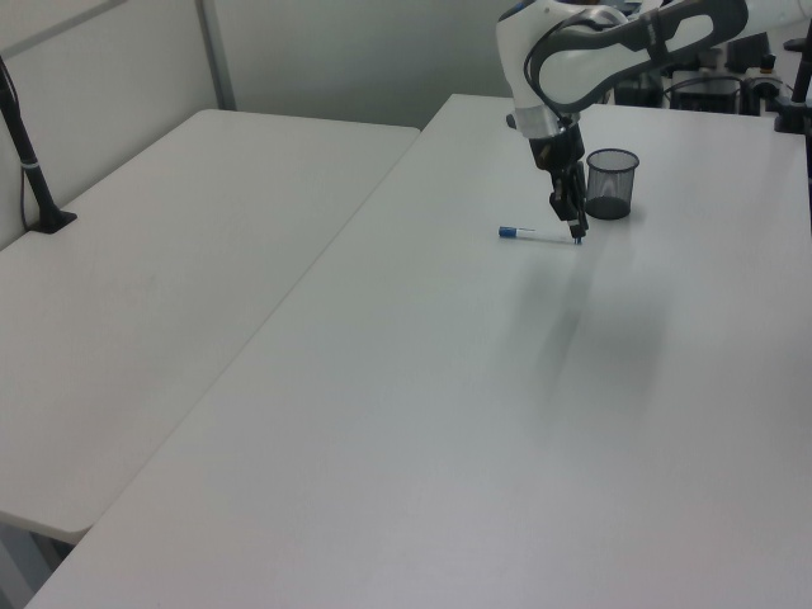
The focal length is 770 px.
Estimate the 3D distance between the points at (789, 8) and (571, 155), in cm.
34.2
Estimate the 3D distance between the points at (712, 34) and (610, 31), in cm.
11.5
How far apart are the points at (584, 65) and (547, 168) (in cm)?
22.2
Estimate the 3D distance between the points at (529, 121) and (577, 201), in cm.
14.8
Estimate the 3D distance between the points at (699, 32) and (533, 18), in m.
0.235
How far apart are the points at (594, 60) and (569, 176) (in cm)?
24.5
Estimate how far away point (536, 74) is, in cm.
97.3
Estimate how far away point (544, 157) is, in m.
1.131
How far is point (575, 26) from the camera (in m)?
0.970
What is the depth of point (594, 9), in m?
1.015
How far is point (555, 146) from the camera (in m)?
1.115
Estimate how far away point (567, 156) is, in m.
1.122
